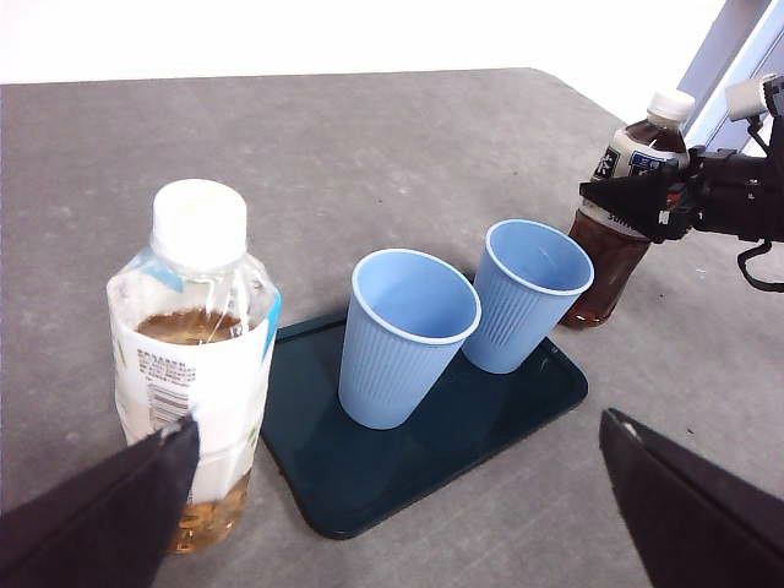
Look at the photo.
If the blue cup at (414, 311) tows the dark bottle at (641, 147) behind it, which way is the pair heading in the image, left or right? left
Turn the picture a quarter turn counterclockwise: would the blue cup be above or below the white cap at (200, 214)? above
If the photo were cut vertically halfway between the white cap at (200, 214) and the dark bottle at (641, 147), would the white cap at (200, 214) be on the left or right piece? left
